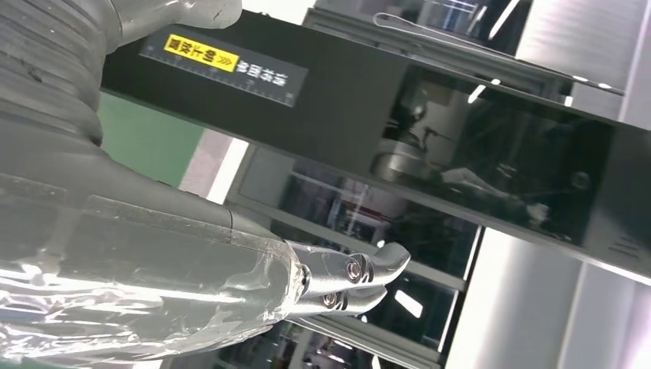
Q1. Give the 3D distance separating the spot at x=506, y=331 and the spot at x=411, y=153.
A1. 2712 millimeters

Q2. How far back from the lens is the spot at x=333, y=220?
A2. 2890 millimeters

Q3. Report the depth value at the spot at x=411, y=153.
A3. 371 millimeters

Q4. What depth would a depth sensor at the camera report for the spot at x=441, y=281?
A4. 2633 millimeters

